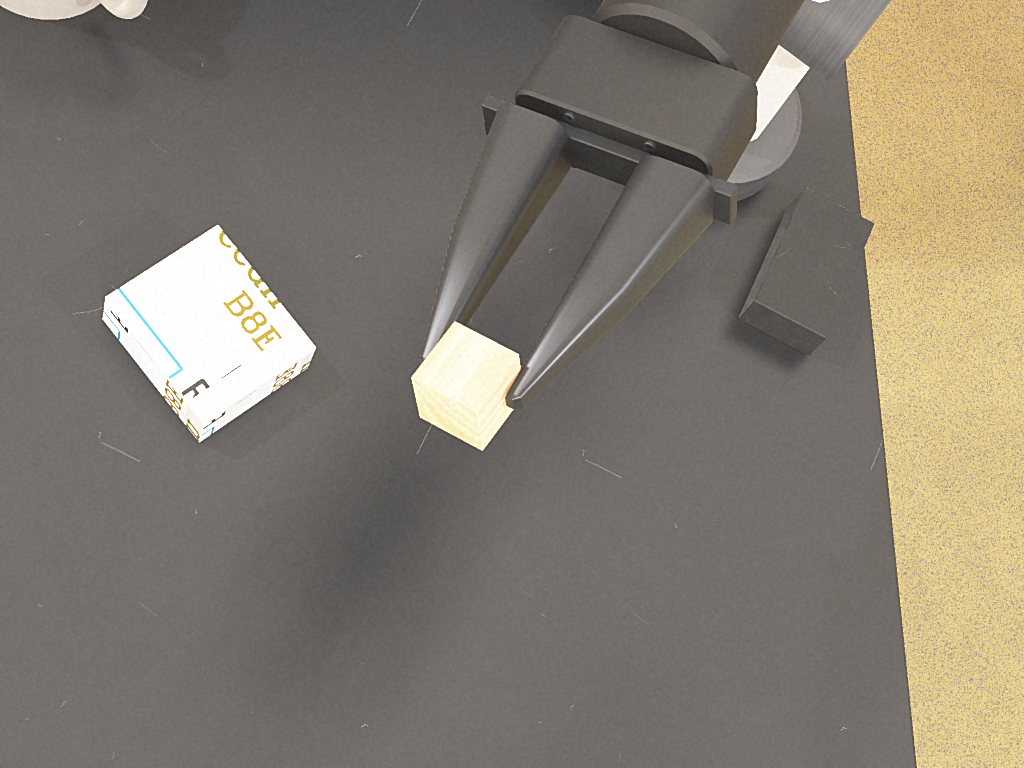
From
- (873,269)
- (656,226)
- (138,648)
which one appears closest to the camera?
(656,226)

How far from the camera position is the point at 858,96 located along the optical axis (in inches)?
89.90

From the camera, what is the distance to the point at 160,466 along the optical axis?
41.90 inches

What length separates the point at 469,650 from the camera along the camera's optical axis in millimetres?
1068

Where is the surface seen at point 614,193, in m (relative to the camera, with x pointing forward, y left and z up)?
(1.176, -0.057, 0.106)

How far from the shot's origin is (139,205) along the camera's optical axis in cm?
110.9

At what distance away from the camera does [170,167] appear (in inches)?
44.12

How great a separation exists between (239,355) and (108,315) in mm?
71

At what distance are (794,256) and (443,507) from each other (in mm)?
240

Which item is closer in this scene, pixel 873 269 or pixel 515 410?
pixel 515 410

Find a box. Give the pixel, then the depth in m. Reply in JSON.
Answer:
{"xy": [208, 332], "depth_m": 1.060}

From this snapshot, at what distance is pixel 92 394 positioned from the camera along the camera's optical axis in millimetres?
1069

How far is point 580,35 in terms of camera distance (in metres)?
0.827

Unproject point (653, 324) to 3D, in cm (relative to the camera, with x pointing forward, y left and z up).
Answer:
(115.4, -7.7, 3.2)

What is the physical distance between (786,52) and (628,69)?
0.878 ft

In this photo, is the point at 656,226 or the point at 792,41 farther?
the point at 792,41

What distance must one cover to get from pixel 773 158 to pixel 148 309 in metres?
0.354

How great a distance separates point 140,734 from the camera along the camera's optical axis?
3.337 feet
